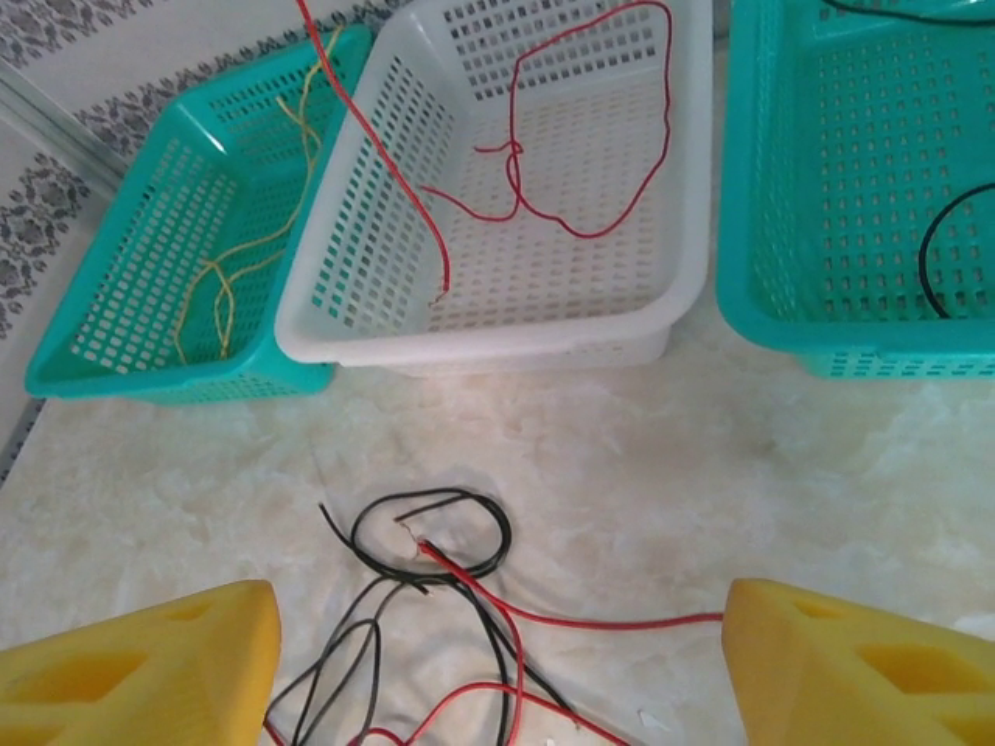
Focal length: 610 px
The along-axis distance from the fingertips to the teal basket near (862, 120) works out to 0.366 meters.
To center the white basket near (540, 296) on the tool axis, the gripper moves 0.031 meters right and 0.065 meters down.
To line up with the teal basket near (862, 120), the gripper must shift right.
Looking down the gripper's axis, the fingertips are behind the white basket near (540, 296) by 0.353 meters.
